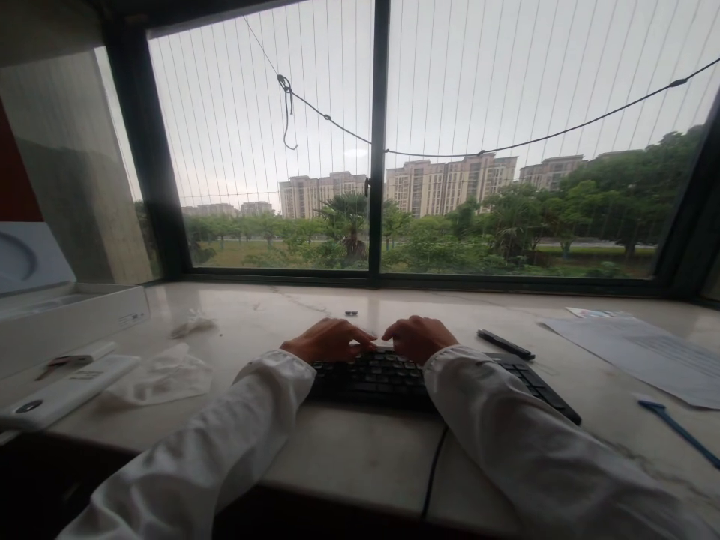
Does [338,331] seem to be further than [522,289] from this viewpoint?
No

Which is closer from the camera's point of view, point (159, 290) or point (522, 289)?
point (522, 289)

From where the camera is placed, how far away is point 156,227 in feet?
3.241

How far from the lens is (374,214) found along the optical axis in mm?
835

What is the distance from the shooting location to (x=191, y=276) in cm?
112.2

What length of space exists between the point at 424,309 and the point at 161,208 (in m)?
1.230

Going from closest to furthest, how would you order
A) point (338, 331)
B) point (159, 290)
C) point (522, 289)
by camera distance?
point (338, 331)
point (522, 289)
point (159, 290)

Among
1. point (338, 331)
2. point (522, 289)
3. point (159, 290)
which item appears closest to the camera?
point (338, 331)

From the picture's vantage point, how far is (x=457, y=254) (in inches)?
211.84

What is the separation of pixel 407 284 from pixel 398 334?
57.5 centimetres

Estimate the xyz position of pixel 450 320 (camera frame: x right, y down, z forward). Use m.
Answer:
(0.224, 0.167, 0.608)

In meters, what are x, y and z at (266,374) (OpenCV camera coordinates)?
(-0.121, 0.177, 0.288)

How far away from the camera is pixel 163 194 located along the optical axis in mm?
936

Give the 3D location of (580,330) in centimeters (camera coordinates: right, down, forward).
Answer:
(50.2, 18.2, 58.8)

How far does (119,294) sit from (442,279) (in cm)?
99.7

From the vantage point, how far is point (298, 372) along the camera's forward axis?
0.989 feet

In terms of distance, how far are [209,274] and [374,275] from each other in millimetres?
879

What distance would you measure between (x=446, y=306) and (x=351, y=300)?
11.17 inches

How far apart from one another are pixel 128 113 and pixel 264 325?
1139mm

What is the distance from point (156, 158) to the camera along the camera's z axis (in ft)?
2.850

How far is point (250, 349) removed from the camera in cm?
46.0

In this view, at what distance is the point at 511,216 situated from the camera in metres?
7.564
